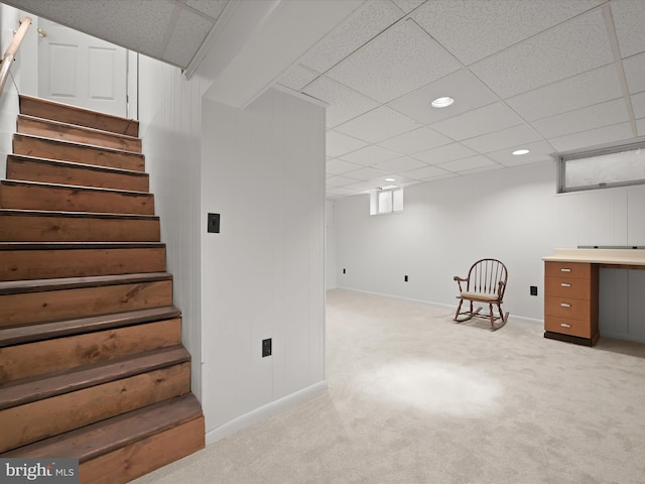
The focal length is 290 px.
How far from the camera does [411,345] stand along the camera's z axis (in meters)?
3.32

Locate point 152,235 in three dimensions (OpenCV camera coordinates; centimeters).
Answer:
(-143, -6, 244)

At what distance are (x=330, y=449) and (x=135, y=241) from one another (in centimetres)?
209

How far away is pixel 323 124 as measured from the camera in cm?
233

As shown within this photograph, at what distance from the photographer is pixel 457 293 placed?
506 centimetres

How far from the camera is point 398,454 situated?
5.29ft

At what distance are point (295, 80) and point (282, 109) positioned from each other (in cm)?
21

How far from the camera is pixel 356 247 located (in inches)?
269

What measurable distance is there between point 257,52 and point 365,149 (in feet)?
7.85

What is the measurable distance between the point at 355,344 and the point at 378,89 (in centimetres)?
262

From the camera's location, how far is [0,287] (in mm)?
1555

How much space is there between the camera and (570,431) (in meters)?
1.80

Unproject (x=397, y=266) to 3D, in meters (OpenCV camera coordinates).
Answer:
(1.54, 0.51, 5.95)

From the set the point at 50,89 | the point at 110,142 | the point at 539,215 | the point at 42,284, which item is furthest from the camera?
the point at 539,215

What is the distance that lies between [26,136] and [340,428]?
129 inches

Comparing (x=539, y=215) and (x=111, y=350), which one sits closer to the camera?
(x=111, y=350)

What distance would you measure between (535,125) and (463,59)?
1.57m

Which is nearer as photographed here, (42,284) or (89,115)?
(42,284)

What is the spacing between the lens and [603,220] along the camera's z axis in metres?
3.64

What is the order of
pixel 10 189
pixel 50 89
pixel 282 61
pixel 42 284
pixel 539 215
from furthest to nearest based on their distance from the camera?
1. pixel 539 215
2. pixel 50 89
3. pixel 10 189
4. pixel 42 284
5. pixel 282 61

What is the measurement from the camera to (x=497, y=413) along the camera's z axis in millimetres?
1979

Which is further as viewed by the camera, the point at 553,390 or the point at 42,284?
the point at 553,390

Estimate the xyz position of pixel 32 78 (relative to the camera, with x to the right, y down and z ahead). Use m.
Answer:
(-3.10, -1.75, 3.09)
